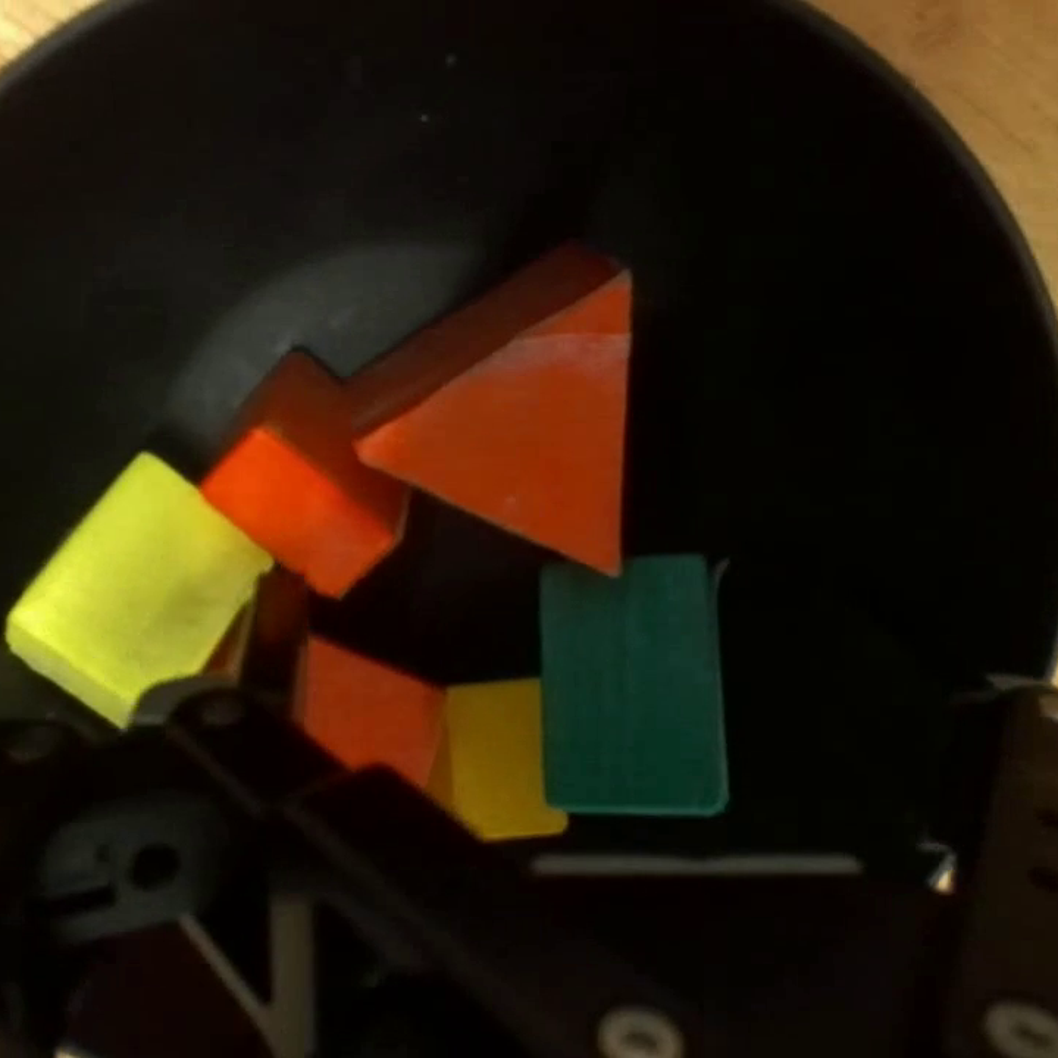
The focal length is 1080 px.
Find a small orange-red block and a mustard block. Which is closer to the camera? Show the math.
Small orange-red block: at (313, 501), depth ≈ 16.3 cm
Mustard block: at (503, 764), depth ≈ 18.9 cm
Depths: 16.3 < 18.9
Closer to the camera: small orange-red block
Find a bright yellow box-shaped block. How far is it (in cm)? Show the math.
Location: (141, 587)
Opposite edges: (65, 539), (211, 655)
Size in the image = √((211 - 65)² + (655 - 539)²) = 186 px
Actual size ≈ 2.9 cm
Depth = focal length · actual size / size in the image = 1080 · 2.9 / 186 = 16.8 cm
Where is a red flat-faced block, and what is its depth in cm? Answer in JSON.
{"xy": [368, 710], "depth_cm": 17.8}
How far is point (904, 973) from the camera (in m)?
0.083
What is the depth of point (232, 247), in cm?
17.9
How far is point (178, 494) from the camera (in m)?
0.170
